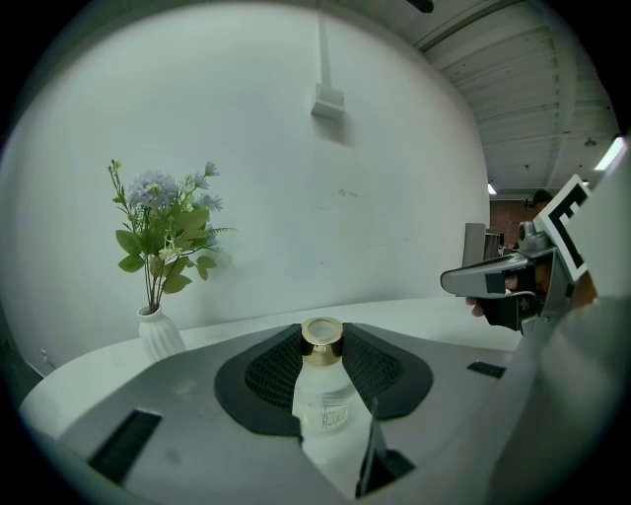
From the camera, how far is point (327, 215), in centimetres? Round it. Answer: 37 cm or so.
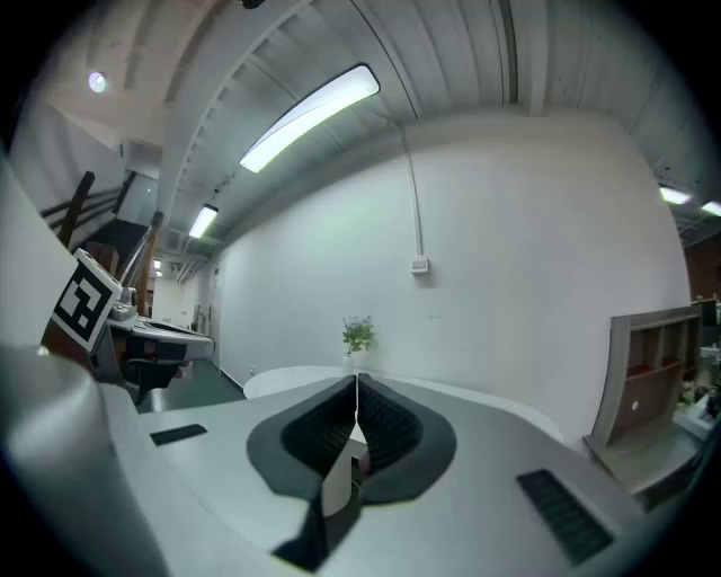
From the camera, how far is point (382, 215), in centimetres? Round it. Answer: 100 cm or so.
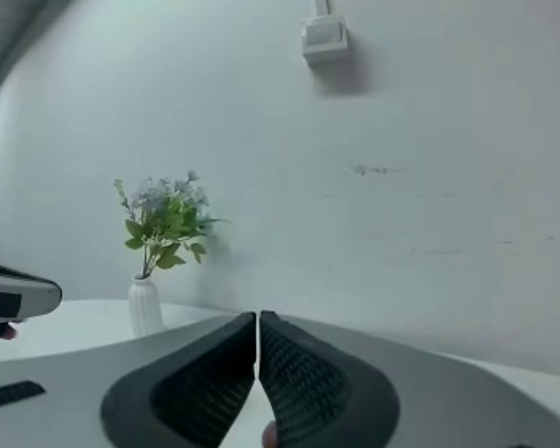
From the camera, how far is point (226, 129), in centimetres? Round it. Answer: 49 cm or so.
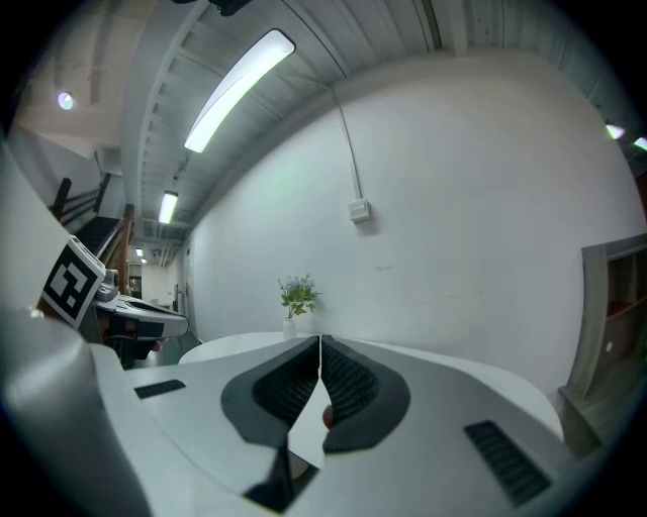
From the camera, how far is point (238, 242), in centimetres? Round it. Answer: 130 cm or so.
